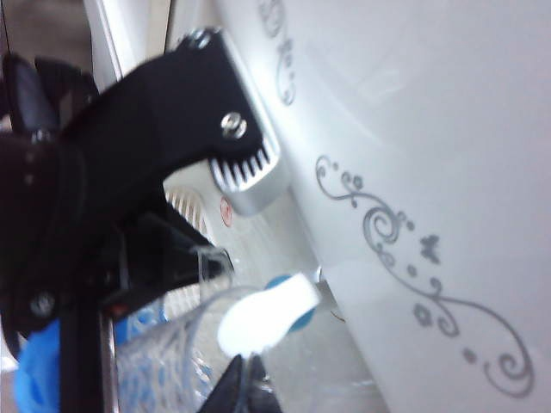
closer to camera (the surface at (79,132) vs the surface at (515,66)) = the surface at (515,66)
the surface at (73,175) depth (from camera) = 139 mm
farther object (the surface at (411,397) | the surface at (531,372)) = the surface at (411,397)
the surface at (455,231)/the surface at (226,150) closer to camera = the surface at (455,231)
